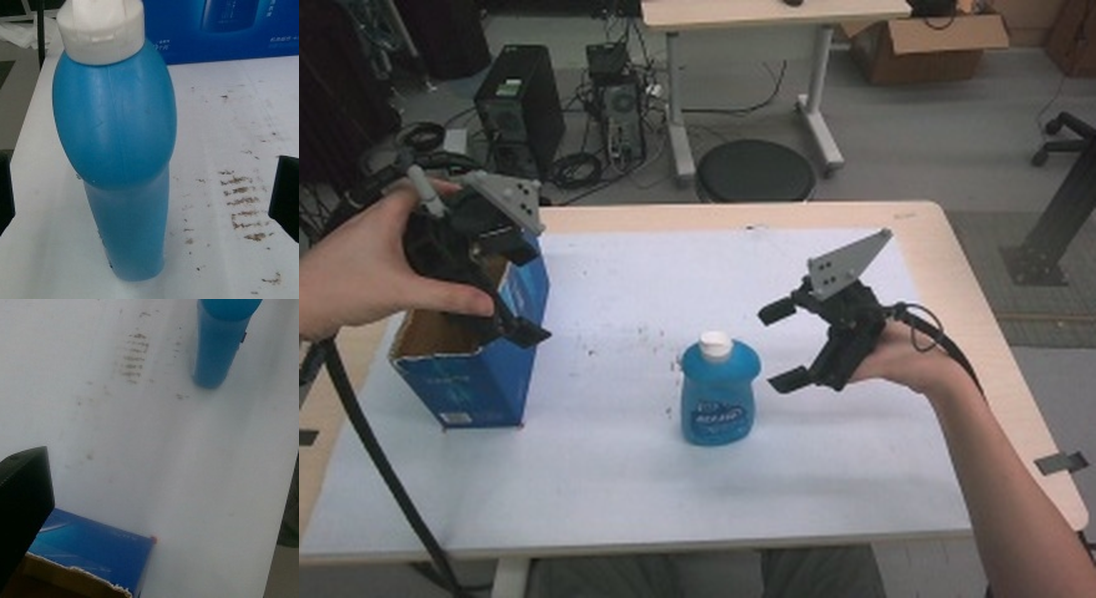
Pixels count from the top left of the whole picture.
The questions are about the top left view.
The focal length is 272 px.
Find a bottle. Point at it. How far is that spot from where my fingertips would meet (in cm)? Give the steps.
Where the fingertips would meet: at (136, 164), depth ≈ 11.2 cm
Bottle: at (120, 143), depth ≈ 10.0 cm
Ahead = object depth - fingertip depth = 10.0 - 11.2 = -1.2 cm
Right of the fingertips ≈ -0.7 cm
Down from the fingertips ≈ -0.8 cm
Distance = √(ahead² + right² + down²) = √((-1.2)² + (-0.7)² + (-0.8)²) = 1.6 cm
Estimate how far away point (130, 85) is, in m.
0.099
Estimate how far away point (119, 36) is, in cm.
9.5
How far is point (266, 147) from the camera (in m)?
0.280
